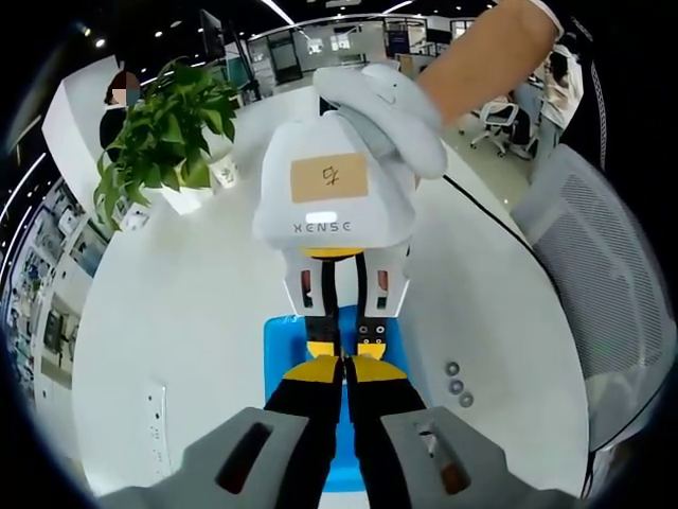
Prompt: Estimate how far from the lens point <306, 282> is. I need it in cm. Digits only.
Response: 15.2

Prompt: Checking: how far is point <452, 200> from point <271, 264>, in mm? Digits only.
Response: 302

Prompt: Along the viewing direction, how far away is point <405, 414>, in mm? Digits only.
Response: 55

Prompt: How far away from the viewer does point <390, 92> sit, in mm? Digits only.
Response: 58

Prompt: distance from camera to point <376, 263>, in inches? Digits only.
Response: 5.6

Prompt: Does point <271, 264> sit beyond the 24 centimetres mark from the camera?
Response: Yes.

